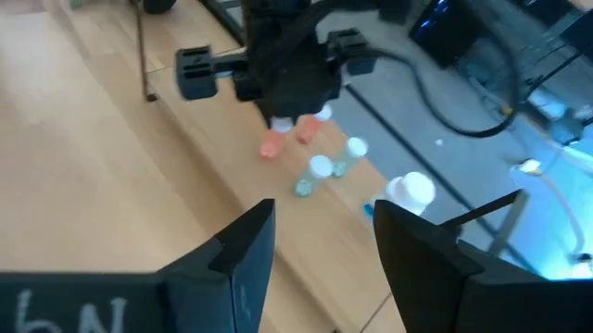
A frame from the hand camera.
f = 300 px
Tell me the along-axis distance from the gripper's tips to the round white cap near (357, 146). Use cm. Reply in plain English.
25.2 cm ahead.
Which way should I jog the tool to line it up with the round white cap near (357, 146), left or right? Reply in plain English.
I'm going with right.
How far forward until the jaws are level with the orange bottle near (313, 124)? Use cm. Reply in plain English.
That'd be 28.6 cm.
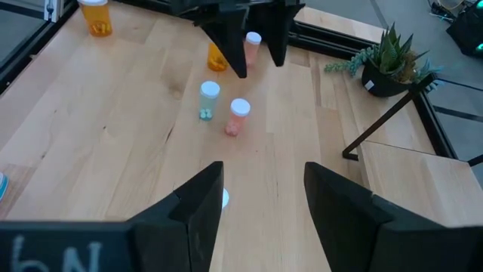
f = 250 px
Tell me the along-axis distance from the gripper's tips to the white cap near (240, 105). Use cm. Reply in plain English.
23.1 cm ahead.
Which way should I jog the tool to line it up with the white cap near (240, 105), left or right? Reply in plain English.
I'm going with left.
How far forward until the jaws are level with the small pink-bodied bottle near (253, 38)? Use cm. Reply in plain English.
That'd be 37.0 cm.
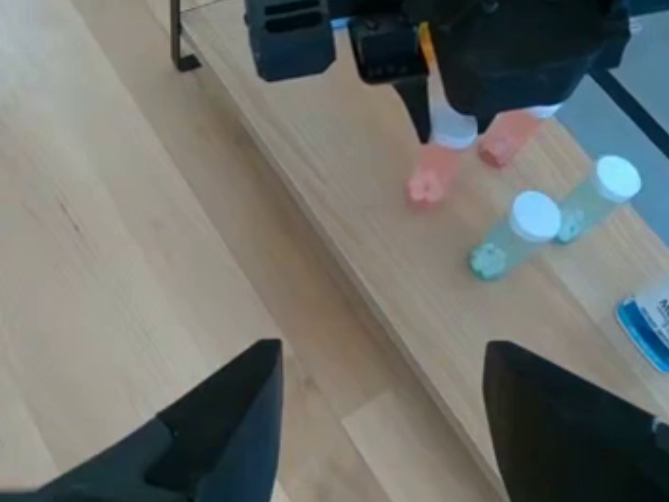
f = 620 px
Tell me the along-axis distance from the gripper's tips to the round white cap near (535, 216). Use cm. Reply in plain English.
20.3 cm ahead.
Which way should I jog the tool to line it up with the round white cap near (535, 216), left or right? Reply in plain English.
I'm going with right.
